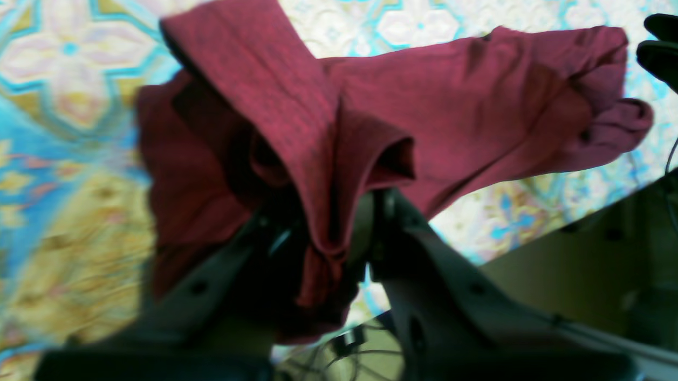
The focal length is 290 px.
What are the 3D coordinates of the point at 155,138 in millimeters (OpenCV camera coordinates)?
(-104, -29, 167)

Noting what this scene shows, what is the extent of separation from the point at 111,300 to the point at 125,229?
1.59 inches

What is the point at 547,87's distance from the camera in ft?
0.89

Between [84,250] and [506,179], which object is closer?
[84,250]

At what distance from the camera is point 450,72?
0.24m

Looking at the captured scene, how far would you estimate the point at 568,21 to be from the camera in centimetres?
32.5

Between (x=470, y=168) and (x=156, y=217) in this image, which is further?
(x=470, y=168)

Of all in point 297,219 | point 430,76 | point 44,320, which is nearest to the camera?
point 297,219

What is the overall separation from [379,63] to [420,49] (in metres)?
0.04

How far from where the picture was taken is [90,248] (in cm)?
16.4

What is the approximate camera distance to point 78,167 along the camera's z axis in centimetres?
16.4

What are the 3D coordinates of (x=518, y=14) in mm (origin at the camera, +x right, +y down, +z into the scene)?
(184, -180, 295)

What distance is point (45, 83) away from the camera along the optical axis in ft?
0.53

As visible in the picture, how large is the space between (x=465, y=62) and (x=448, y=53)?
16 mm

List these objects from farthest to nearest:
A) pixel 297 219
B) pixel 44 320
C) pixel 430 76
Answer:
1. pixel 430 76
2. pixel 44 320
3. pixel 297 219

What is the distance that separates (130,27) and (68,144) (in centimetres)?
7.7

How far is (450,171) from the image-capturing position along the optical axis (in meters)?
0.23

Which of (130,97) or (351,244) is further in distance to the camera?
(130,97)

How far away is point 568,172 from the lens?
315 millimetres

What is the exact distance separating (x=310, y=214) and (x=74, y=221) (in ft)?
0.50

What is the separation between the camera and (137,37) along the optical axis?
0.581 ft

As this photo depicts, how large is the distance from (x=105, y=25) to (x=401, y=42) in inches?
7.87

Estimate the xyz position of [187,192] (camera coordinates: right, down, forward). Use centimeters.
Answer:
(-8.5, 0.1, 16.6)
